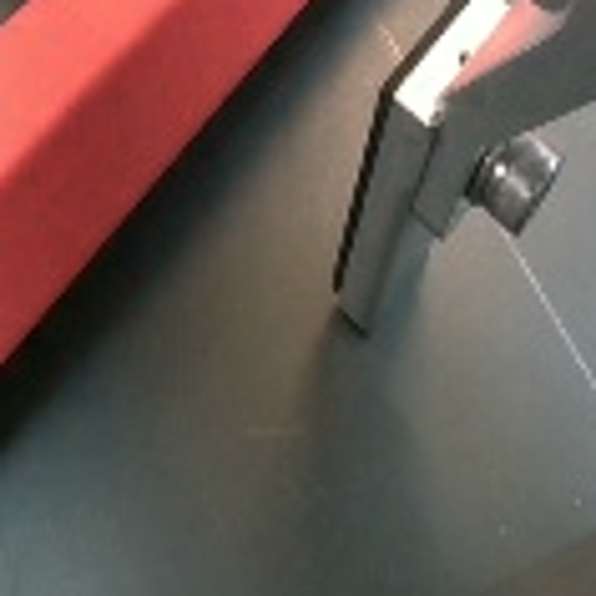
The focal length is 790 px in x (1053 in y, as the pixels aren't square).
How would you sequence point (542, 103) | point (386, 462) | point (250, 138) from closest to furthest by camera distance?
1. point (542, 103)
2. point (386, 462)
3. point (250, 138)

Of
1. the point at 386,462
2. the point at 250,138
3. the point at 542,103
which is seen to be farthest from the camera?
the point at 250,138

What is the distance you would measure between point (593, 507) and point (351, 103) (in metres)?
0.066

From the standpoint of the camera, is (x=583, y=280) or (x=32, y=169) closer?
(x=32, y=169)

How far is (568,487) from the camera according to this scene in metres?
0.127

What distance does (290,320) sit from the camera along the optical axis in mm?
132

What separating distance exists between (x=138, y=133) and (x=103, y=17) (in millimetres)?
14

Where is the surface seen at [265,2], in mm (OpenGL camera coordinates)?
(-6, 38, -135)

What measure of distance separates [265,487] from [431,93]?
0.160ft

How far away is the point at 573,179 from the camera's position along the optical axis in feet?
0.499

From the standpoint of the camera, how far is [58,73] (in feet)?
0.360

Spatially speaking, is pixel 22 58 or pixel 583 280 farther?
pixel 583 280

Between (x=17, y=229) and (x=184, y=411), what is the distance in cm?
3.4

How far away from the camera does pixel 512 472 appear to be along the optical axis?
126 millimetres

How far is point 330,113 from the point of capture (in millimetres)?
152

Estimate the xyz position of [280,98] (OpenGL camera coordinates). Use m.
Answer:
(-0.004, 0.029, -0.152)

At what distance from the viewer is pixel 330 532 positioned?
0.118 meters

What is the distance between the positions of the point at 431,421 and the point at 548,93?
43 mm

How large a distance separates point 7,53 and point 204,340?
46 mm

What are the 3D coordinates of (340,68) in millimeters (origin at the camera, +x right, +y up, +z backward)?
(8, 34, -157)

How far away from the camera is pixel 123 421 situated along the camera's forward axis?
121mm

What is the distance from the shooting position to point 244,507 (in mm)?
118

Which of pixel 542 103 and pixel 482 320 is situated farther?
pixel 482 320
